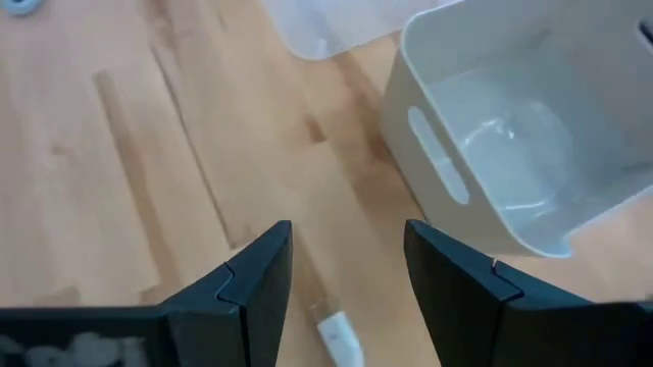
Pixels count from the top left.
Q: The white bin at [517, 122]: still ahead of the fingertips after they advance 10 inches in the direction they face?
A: No.
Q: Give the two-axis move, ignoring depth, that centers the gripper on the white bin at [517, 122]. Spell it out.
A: Right: five inches; up: zero inches.
